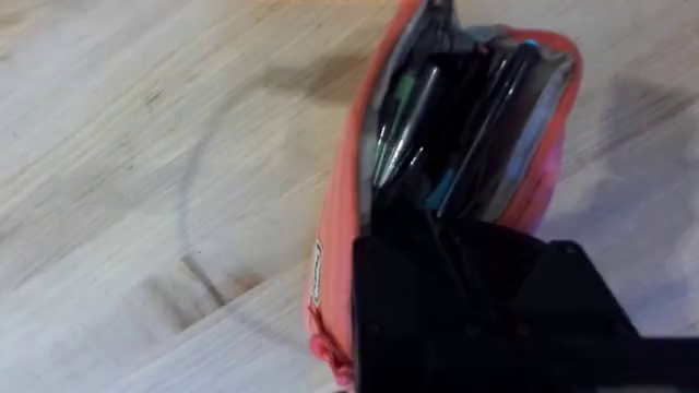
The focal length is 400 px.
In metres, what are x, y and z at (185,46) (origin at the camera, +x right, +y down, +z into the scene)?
(-0.107, -0.102, 0.263)

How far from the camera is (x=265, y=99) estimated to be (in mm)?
265

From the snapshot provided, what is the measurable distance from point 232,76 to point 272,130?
4.4 centimetres

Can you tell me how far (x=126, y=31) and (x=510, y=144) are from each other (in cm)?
25.1

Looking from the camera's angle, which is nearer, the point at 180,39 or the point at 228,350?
the point at 180,39

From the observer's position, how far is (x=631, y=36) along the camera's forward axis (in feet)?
0.819

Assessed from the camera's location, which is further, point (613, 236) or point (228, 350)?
point (228, 350)

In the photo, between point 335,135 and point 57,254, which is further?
point 57,254

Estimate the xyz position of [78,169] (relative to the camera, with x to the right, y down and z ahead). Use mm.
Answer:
(-188, -22, 278)

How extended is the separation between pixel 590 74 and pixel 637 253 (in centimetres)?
12.4

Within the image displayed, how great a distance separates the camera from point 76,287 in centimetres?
29.1

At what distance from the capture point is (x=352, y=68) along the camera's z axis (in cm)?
26.0

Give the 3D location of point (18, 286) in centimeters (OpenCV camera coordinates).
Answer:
(-24.2, 6.3, 29.3)

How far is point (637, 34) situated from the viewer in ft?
0.818

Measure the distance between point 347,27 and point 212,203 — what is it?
0.149 meters

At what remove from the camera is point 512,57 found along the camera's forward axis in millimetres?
195

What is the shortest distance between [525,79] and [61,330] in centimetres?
35.3

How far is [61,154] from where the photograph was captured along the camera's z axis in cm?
27.7

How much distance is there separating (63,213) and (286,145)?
168mm

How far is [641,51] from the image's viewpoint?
251 mm

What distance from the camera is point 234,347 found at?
0.957 feet
